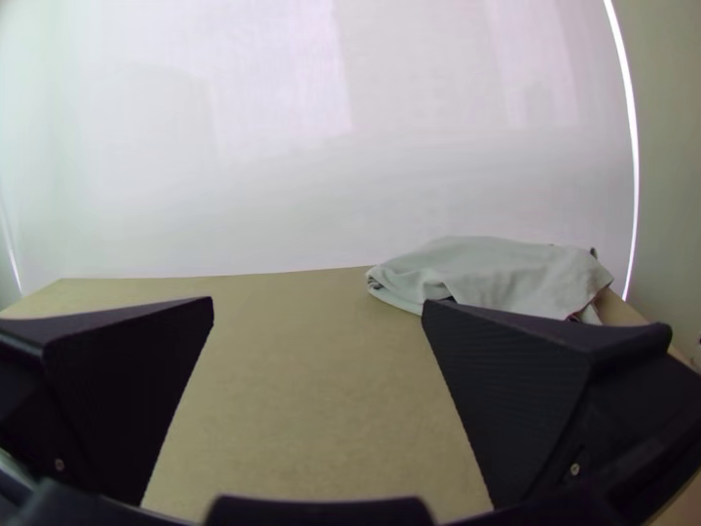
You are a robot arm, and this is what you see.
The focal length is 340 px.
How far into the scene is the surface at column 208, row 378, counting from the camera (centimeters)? Estimated at 31.6 centimeters.
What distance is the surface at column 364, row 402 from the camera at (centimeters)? Estimated at 27.0 centimeters.
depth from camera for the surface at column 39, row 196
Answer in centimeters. Estimated at 63.9 centimeters.
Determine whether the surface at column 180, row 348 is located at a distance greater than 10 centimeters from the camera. No.
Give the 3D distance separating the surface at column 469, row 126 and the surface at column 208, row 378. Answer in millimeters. Just about 530 millimeters.
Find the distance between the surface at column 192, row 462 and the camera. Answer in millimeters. Around 207 millimeters.
